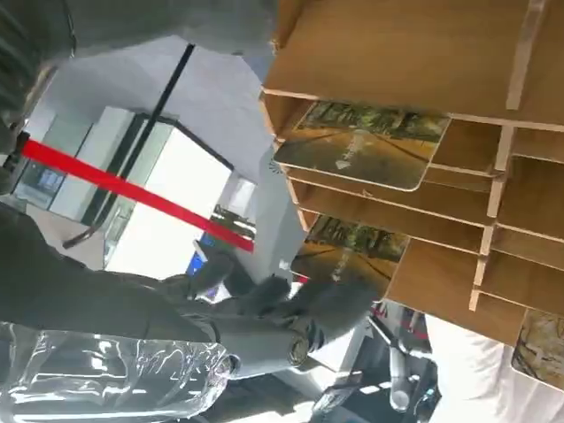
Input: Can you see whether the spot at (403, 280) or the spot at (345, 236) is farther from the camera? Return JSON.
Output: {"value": "spot at (403, 280)"}
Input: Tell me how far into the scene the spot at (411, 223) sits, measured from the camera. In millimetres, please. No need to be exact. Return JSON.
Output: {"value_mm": 171}
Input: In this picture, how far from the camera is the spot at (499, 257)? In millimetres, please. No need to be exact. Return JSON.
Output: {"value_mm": 174}
